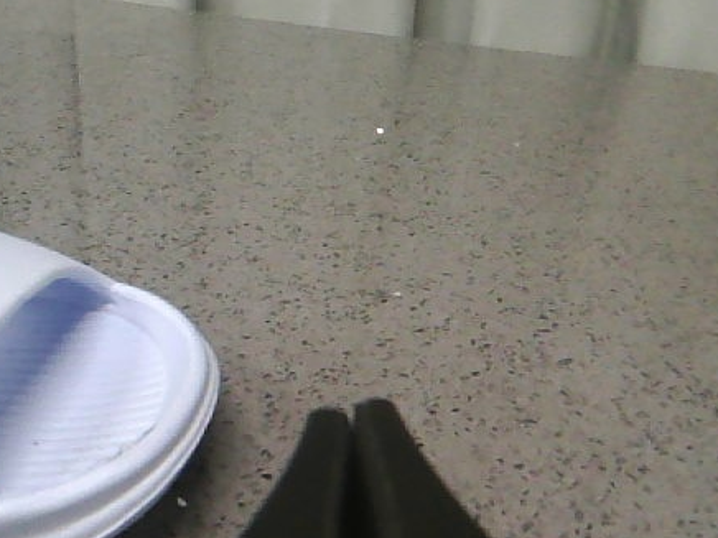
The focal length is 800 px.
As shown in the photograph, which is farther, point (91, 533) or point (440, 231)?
point (440, 231)

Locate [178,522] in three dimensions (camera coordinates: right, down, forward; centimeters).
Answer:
(-4.2, 5.9, 19.2)

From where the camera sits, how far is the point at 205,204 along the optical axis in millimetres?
333

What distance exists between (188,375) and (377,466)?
0.107 metres

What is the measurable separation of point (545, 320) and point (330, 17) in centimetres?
39.4

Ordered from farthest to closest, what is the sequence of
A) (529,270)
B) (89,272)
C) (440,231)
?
1. (440,231)
2. (529,270)
3. (89,272)

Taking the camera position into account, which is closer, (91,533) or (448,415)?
(91,533)

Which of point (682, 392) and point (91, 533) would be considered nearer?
point (91, 533)

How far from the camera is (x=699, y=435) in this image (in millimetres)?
237

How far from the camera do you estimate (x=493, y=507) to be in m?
0.205

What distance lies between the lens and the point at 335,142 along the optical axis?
0.406 metres

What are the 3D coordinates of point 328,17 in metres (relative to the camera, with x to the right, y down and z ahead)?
(-0.023, -0.191, 0.605)

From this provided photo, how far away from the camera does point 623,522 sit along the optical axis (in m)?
0.205

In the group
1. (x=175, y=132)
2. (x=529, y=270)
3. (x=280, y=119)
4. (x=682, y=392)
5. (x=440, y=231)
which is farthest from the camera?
(x=280, y=119)

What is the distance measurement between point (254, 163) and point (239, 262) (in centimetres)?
9.0

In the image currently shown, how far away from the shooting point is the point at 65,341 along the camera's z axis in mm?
212

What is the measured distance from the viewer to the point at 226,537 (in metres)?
0.189

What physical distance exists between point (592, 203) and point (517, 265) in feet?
0.257

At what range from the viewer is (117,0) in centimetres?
60.8

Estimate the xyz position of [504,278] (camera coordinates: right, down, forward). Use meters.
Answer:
(0.055, 0.004, 0.303)

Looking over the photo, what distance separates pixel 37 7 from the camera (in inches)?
22.31

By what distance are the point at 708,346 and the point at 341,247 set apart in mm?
135

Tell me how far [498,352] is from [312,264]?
0.257 ft
